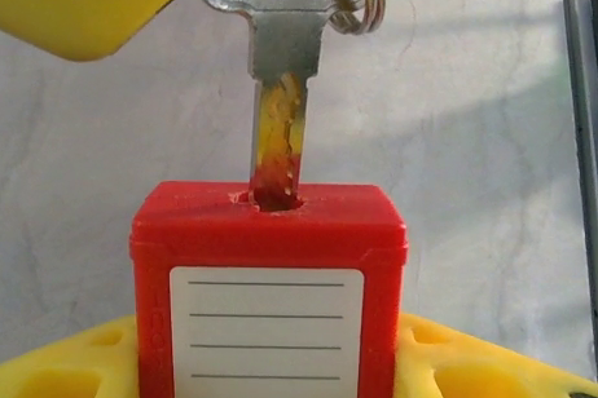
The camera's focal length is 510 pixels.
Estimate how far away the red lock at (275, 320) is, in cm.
7.1
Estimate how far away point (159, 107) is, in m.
0.372
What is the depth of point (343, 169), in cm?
33.1
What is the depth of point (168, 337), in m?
0.071
